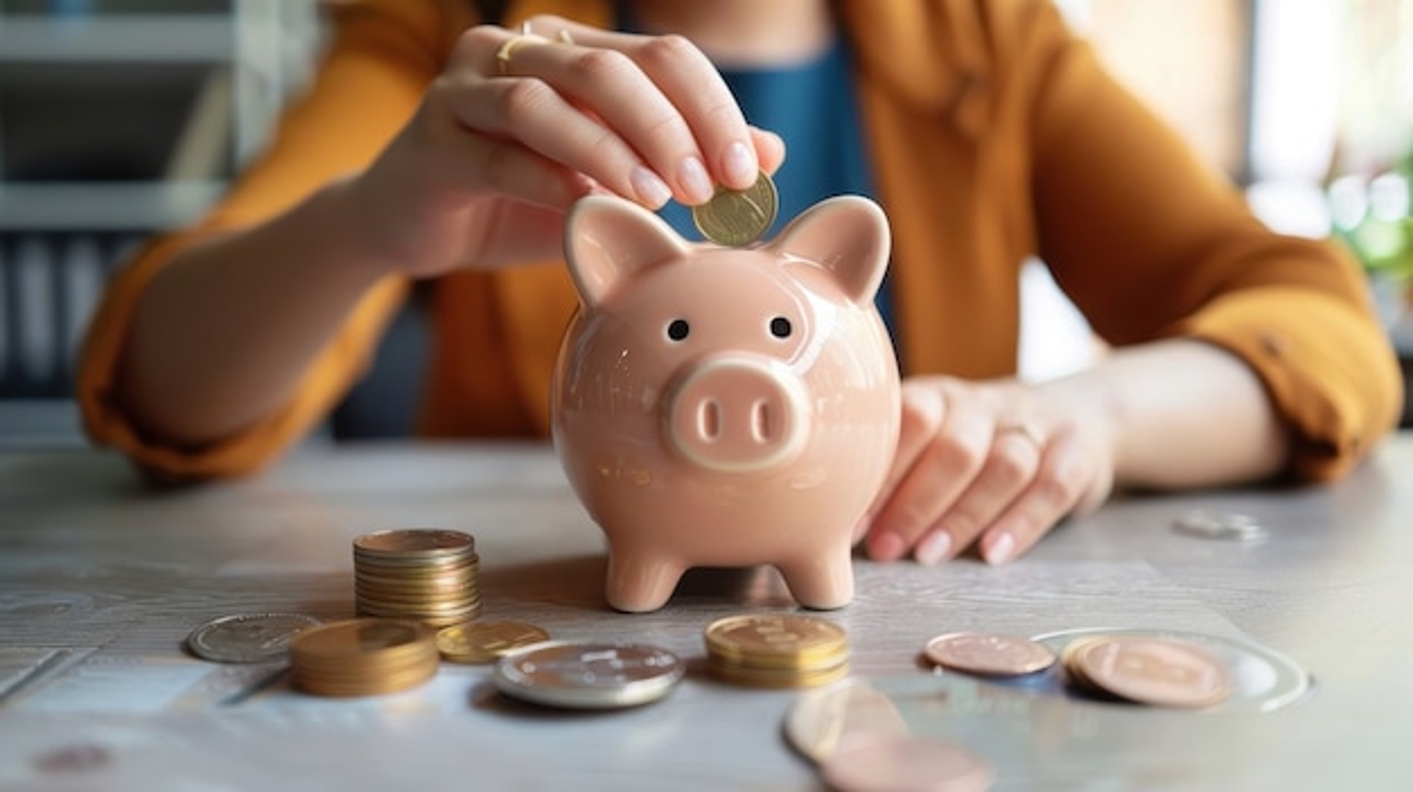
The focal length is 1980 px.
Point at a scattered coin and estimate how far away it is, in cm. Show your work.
Pixel: (587, 673)
Edges: (495, 675), (685, 671)
Span in the image = √((685 - 495)² + (675 - 671)²) = 190 px
True span ≈ 4.1 cm
Distance from the camera = focal length × true span / span in the image = 1980 × 4.1 / 190 = 42.7 cm
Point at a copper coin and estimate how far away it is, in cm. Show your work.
Pixel: (1154, 671)
Edges: (1073, 657), (1229, 684)
Span in the image = √((1229 - 1073)² + (684 - 657)²) = 158 px
True span ≈ 3.5 cm
Distance from the camera = focal length × true span / span in the image = 1980 × 3.5 / 158 = 43.9 cm
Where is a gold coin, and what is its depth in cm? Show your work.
Pixel: (362, 657)
Edges: (290, 662), (436, 650)
Span in the image = √((436 - 290)² + (662 - 650)²) = 146 px
True span ≈ 3.2 cm
Distance from the camera = focal length × true span / span in the image = 1980 × 3.2 / 146 = 43.4 cm
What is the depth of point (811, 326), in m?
0.476
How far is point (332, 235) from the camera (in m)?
0.633
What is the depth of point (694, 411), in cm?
46.3
